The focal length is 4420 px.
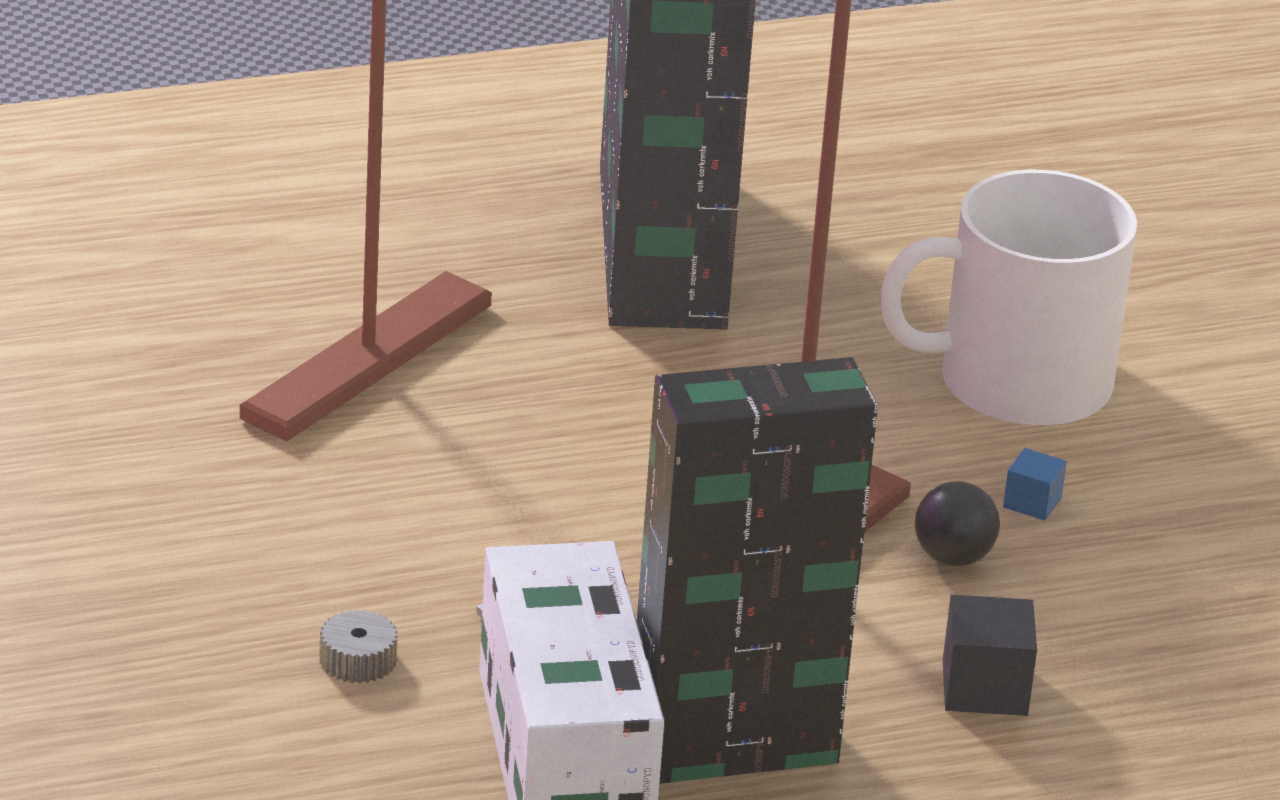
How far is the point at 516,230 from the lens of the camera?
7.536 feet

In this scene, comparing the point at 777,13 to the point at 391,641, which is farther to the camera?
the point at 777,13

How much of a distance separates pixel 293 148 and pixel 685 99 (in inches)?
11.27

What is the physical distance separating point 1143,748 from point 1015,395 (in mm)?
258

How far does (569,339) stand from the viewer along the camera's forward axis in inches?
87.18

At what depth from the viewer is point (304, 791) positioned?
1907 mm

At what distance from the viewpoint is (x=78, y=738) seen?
6.326 ft

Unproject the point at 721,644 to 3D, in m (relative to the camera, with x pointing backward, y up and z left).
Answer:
(-1.890, -0.105, -0.035)

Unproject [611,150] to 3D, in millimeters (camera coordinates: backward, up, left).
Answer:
(-2247, 127, 14)

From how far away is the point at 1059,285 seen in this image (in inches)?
83.88

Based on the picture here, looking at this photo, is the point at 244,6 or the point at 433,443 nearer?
the point at 433,443

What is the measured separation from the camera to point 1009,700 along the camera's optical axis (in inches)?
77.85

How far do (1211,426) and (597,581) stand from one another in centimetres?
40.0

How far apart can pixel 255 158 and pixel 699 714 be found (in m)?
0.56

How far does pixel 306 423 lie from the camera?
6.989ft

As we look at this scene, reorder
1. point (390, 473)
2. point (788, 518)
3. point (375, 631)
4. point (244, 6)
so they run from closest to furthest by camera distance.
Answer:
point (788, 518) → point (375, 631) → point (390, 473) → point (244, 6)

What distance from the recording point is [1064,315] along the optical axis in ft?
7.02
